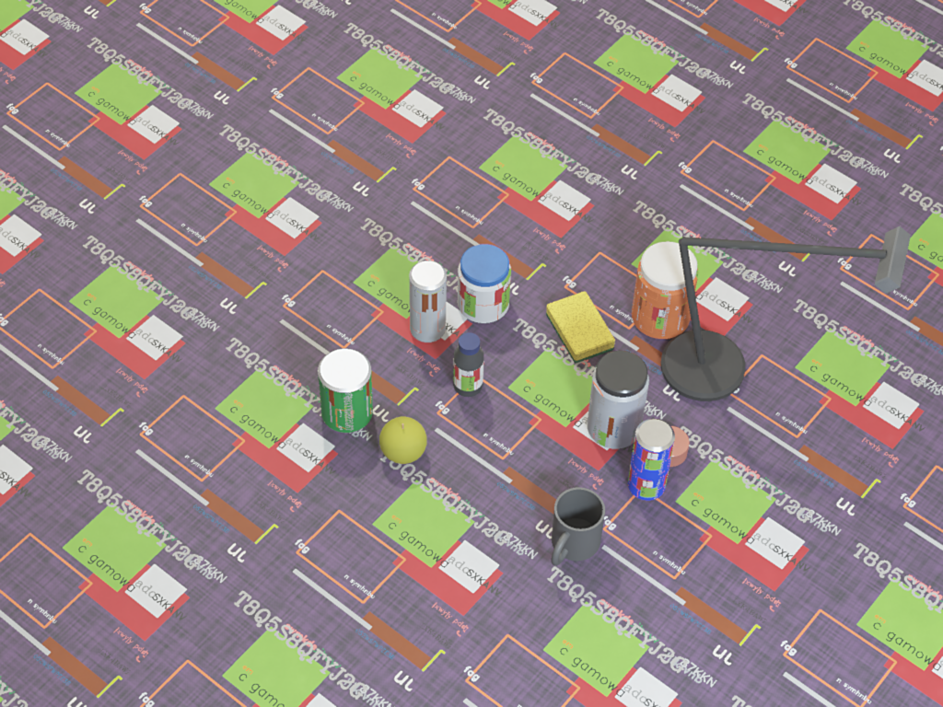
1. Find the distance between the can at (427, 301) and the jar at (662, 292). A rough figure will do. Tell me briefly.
About 0.3 metres apart.
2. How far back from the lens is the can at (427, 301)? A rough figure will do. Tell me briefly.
Somewhere near 2.8 metres.
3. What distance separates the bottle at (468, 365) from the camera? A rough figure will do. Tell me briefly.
2.7 metres, roughly.
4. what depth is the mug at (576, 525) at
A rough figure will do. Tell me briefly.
Roughly 2.7 metres from the viewpoint.
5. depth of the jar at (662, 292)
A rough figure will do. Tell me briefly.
Around 2.8 metres.
